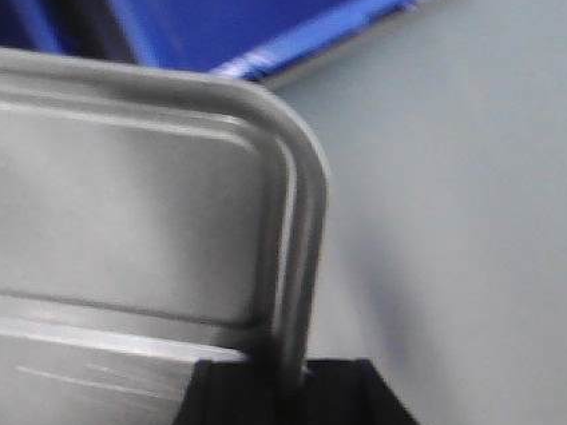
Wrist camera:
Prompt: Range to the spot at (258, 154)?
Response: 11.6cm

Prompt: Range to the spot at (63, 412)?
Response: 14.4cm

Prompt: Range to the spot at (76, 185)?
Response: 12.4cm

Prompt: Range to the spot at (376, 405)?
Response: 9.3cm

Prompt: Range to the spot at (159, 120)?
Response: 11.7cm

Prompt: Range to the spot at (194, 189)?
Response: 12.0cm

